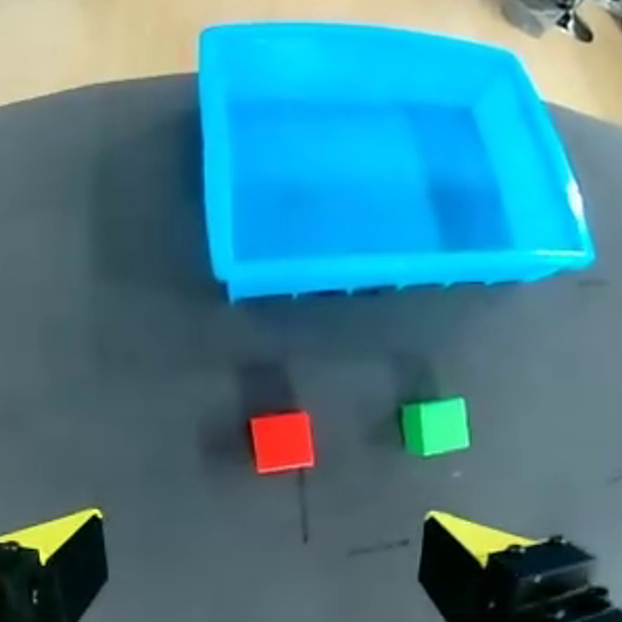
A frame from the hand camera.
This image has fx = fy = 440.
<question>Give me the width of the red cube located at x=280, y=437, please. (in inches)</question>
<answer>1.3 inches</answer>
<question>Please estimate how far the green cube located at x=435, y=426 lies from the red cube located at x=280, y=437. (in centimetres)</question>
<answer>8.8 centimetres</answer>
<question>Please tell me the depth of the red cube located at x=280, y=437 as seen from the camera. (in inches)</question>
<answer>9.0 inches</answer>
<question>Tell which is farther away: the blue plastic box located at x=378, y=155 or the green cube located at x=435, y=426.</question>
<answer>the blue plastic box</answer>
